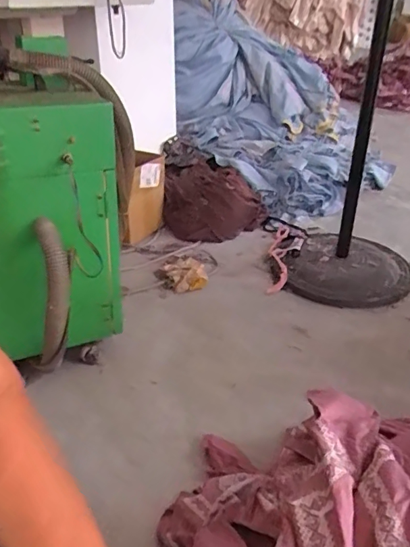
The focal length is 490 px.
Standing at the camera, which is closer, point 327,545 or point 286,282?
point 327,545

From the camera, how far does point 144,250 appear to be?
153.1 cm

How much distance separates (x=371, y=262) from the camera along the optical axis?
55.41 inches

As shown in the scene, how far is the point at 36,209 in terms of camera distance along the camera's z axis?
856 millimetres

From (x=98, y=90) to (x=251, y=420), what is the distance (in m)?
0.71

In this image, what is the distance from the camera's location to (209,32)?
1873 millimetres

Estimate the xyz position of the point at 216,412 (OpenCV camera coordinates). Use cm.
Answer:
(2.3, 27.9, 98.7)

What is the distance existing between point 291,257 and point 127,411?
69.6 cm

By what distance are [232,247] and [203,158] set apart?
0.40 meters

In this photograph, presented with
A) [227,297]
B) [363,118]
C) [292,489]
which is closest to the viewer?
[292,489]

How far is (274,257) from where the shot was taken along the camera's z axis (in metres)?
1.44

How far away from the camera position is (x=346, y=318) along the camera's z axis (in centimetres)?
124.7

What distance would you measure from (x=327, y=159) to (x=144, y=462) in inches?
56.84

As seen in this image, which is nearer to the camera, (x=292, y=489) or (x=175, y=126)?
(x=292, y=489)

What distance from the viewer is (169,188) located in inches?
63.21

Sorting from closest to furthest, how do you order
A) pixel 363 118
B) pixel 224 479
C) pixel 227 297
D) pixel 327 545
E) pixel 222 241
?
1. pixel 327 545
2. pixel 224 479
3. pixel 363 118
4. pixel 227 297
5. pixel 222 241

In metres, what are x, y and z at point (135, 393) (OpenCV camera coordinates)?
(-0.144, 0.249, 1.010)

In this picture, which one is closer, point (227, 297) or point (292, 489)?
point (292, 489)

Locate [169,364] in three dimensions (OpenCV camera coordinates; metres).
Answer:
(-0.082, 0.208, 1.110)

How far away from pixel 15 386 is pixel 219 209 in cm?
127.0

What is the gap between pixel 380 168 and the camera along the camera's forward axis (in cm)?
207.5

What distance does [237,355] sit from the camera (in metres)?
1.14

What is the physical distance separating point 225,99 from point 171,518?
1579 mm
